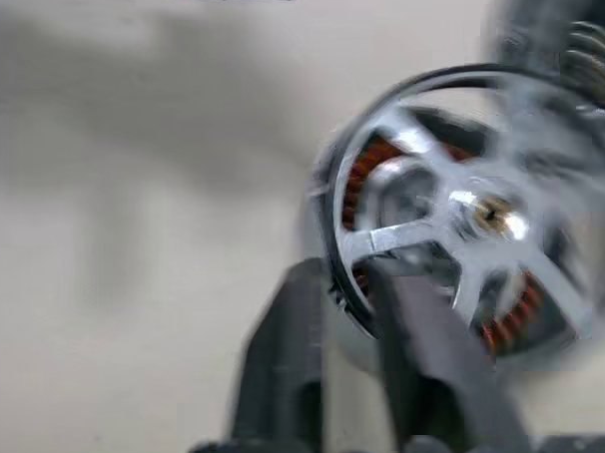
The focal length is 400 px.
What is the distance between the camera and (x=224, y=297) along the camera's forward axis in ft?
0.41

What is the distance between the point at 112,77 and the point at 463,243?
0.439 feet

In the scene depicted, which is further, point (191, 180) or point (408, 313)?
point (191, 180)

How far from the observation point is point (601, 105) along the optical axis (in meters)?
0.11

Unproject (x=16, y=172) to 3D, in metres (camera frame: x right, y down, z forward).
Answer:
(-0.092, -0.017, 0.124)

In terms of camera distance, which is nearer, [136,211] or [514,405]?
[514,405]

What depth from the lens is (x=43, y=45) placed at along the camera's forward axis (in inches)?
5.64

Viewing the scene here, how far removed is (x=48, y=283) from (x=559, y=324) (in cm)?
14.6

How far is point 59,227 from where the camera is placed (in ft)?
0.40

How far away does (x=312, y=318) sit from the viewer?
2.87 inches

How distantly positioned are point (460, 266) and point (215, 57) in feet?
0.40

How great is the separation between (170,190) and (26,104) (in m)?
0.06

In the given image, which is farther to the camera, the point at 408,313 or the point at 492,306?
the point at 492,306

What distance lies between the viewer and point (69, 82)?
0.14 metres

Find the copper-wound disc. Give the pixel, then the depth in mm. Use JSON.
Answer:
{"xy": [369, 179], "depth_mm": 112}

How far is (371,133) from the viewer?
11.6 centimetres

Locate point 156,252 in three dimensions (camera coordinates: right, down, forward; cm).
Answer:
(-4.7, 0.8, 12.5)

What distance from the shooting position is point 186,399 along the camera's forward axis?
0.366 ft
